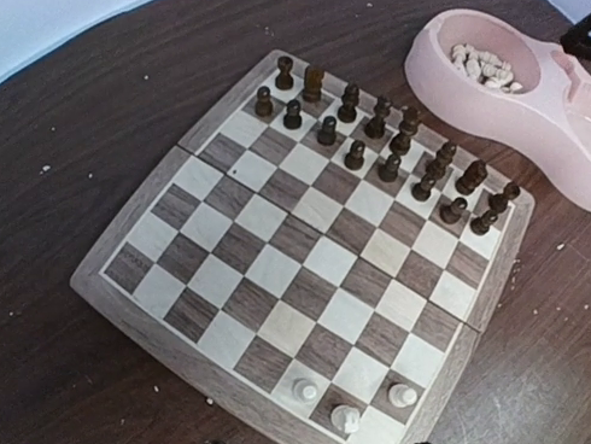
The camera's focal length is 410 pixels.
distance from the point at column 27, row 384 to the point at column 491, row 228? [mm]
410 millimeters

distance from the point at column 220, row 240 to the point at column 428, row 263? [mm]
158 millimeters

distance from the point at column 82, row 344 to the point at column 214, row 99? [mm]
253 millimeters

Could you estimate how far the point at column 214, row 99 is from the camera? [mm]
382 millimeters

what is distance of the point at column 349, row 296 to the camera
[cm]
28.5 centimeters

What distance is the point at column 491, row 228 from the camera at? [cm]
31.2 centimeters

